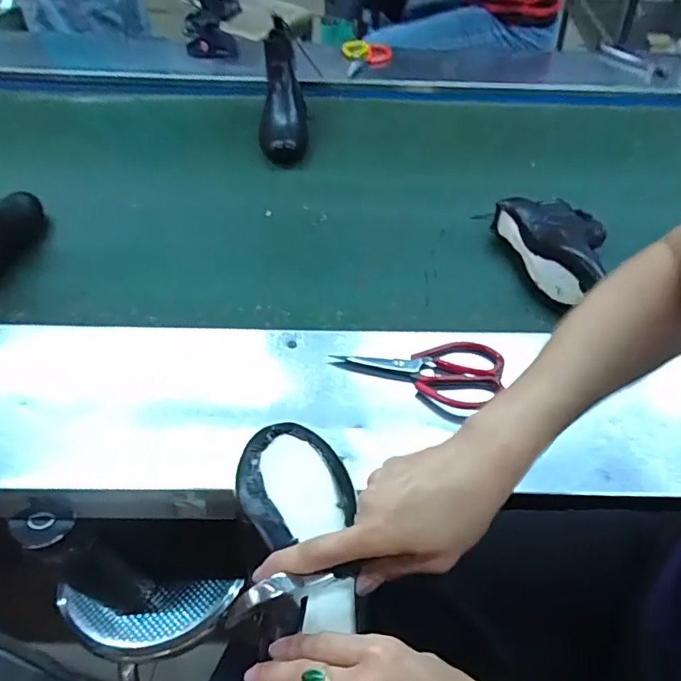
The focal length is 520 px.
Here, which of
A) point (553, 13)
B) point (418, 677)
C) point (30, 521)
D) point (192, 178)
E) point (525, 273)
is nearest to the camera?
point (418, 677)

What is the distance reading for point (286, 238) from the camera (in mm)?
874

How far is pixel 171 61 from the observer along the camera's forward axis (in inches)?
51.45

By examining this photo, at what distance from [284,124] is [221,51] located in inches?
16.65

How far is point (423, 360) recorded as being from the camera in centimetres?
62.1

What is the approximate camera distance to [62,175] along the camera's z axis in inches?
39.27

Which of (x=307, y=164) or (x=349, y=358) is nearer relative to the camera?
(x=349, y=358)

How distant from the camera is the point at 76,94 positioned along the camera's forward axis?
1273 millimetres

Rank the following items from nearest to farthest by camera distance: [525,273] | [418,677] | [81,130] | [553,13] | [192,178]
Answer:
1. [418,677]
2. [525,273]
3. [192,178]
4. [81,130]
5. [553,13]

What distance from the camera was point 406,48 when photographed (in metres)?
1.361

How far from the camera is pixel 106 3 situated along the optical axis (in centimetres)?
164.4

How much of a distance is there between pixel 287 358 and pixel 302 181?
463mm

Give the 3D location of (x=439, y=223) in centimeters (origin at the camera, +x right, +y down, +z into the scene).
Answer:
(16.7, -18.1, 86.7)

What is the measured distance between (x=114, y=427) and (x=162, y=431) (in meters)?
0.052

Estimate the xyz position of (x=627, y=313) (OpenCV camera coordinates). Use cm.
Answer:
(18.8, -1.6, 32.5)

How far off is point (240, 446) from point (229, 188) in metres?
0.559

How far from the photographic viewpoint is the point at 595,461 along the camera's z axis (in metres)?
0.510

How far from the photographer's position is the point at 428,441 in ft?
1.780

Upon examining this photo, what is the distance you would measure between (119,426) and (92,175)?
57.2 centimetres

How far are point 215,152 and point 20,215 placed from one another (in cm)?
35.5

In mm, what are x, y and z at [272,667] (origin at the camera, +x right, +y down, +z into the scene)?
(-38, 191, 285)

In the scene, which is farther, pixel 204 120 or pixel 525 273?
pixel 204 120

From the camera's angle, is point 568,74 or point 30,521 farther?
point 568,74
